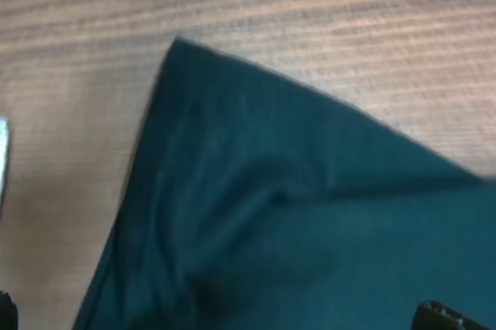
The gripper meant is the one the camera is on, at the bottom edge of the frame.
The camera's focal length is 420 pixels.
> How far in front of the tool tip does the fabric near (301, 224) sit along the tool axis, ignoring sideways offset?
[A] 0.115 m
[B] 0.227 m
A
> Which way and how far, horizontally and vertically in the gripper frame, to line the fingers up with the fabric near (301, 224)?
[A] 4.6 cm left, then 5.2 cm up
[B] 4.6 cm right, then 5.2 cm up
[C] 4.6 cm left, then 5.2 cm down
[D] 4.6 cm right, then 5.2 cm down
D
